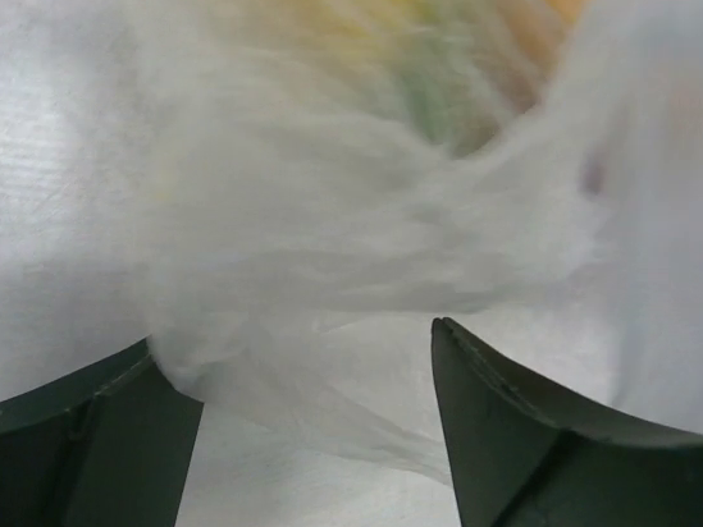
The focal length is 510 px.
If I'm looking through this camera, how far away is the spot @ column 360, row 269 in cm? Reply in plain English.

I'd say 22.4 cm.

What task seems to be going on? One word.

Grasping

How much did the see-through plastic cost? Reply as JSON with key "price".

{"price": "can't tell from the photo"}

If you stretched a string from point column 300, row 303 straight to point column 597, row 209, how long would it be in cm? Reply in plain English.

Close to 22.1 cm.

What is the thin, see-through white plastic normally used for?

Holding or wrapping things

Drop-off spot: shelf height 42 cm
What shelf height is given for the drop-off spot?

42 cm

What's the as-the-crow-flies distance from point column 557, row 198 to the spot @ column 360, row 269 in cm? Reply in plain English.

Straight line: 14.7 cm.

